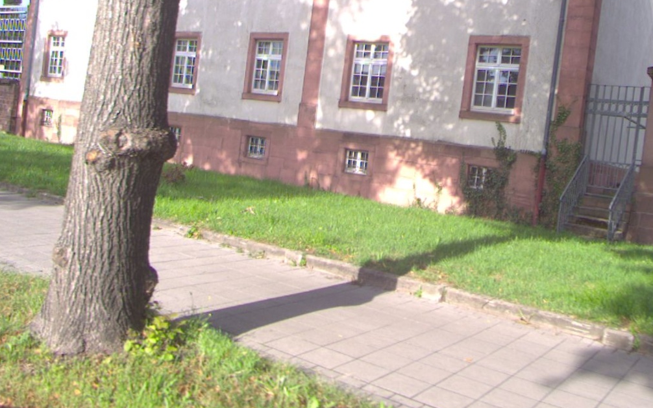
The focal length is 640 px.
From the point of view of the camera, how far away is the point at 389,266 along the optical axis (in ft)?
23.0

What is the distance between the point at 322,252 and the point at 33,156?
36.1 feet

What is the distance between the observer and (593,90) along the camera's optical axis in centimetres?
1460

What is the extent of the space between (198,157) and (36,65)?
1034 centimetres

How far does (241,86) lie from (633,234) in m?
12.3

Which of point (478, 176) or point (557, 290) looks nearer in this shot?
point (557, 290)

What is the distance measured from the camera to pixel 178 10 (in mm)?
3788

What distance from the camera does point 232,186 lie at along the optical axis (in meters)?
13.8

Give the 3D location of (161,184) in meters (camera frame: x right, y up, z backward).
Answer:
(-0.99, 0.12, -3.98)

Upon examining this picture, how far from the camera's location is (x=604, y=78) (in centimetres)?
1524

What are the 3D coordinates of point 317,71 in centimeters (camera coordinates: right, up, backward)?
(-27, 370, -1844)

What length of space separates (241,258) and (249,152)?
42.5 ft

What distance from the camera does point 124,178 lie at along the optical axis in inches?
147

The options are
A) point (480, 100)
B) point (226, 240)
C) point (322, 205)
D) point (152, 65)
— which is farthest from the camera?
point (480, 100)

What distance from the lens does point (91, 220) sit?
3.67 metres

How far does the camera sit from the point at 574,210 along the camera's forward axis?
13.7 meters

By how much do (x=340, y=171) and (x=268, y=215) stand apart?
28.0 feet

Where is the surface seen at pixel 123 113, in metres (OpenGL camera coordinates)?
(-1.12, 0.49, -3.65)

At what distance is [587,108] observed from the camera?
14.1m

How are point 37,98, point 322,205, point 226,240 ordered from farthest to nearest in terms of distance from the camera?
point 37,98 → point 322,205 → point 226,240

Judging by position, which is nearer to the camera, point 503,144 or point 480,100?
point 503,144

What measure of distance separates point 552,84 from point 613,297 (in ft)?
30.9

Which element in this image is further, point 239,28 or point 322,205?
point 239,28
